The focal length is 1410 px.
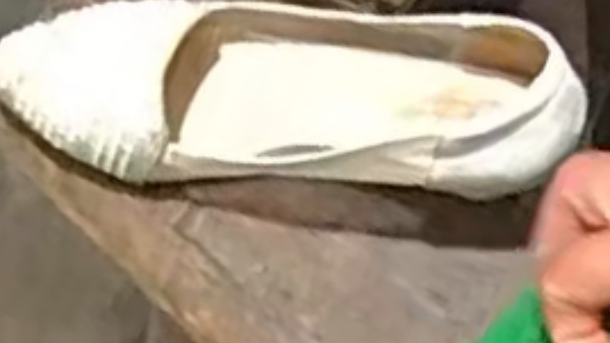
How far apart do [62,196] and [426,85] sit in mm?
170

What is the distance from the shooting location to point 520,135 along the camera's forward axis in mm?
532

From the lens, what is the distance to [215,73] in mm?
623

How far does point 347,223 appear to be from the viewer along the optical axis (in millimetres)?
611

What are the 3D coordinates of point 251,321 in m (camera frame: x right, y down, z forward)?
(-0.023, 0.063, 0.597)

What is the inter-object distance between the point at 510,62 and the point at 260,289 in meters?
0.143

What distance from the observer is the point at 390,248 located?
0.605 m

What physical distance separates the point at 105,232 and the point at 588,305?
0.775 feet

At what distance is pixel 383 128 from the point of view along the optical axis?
0.584 metres

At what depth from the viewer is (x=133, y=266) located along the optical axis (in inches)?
23.99

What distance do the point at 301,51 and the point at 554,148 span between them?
137mm

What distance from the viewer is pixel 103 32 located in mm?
603

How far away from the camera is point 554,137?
53.2cm

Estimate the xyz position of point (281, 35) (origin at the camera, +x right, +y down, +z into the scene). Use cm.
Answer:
(-1.0, -6.0, 61.7)

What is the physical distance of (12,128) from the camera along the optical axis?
63.2 centimetres

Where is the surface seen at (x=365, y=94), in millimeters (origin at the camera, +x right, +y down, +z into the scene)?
(26, -33, 598)

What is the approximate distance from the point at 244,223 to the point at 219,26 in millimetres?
90

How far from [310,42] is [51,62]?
0.369 feet
